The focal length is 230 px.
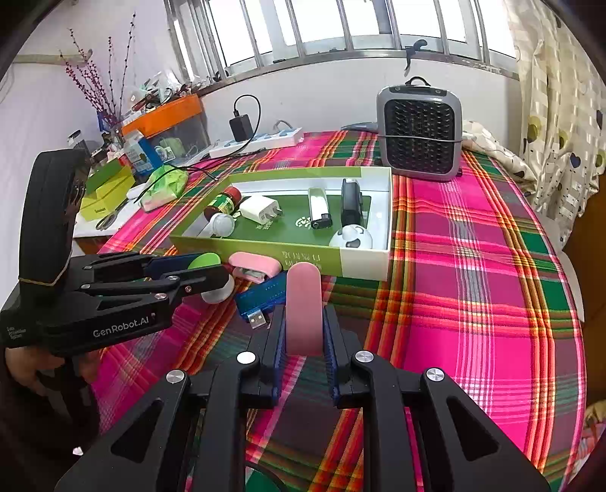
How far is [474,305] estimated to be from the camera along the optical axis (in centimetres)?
14.4

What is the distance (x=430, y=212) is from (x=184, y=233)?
295 mm

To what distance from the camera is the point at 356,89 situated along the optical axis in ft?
1.710

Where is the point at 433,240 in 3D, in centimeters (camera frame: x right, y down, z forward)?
(13.0, -1.4, 20.3)

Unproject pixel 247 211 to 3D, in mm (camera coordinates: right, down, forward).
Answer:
(-66, -51, 275)

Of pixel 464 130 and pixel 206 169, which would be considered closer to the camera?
pixel 464 130

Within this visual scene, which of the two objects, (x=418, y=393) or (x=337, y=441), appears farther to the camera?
(x=337, y=441)

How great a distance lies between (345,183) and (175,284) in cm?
20.5

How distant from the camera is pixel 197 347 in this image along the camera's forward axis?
0.563 feet

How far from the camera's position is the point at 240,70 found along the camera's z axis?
64.3cm

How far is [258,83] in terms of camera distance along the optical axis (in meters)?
0.572

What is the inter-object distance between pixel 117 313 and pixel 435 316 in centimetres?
19.8

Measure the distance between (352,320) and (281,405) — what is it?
8.0cm

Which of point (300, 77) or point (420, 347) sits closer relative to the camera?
point (420, 347)

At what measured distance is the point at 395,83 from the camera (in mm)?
476

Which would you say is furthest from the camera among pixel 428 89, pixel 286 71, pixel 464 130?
pixel 286 71

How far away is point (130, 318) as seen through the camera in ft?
0.284

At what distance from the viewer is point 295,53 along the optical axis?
52.0cm

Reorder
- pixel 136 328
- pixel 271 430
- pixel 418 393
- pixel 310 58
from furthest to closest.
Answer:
pixel 310 58 → pixel 271 430 → pixel 136 328 → pixel 418 393

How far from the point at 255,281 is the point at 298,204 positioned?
0.414 feet

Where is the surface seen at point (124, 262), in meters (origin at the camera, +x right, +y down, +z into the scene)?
(-0.141, 0.007, 0.146)

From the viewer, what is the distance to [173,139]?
591 millimetres

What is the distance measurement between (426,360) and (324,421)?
3.07 inches
